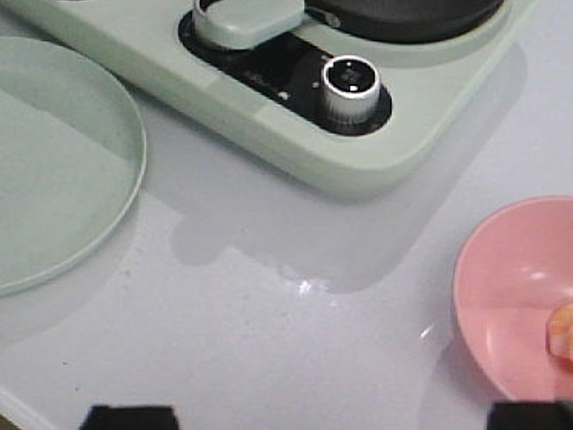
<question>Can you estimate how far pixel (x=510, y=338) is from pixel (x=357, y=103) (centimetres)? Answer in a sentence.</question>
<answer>Measured point to point, pixel (x=357, y=103) and pixel (x=510, y=338) are 14.8 cm apart.</answer>
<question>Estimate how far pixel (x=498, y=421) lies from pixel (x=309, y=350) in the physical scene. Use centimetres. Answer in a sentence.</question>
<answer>The estimated distance from pixel (x=498, y=421) to pixel (x=309, y=350) is 29.0 cm.</answer>
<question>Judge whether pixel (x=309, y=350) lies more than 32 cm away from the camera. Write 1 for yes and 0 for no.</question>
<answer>1</answer>
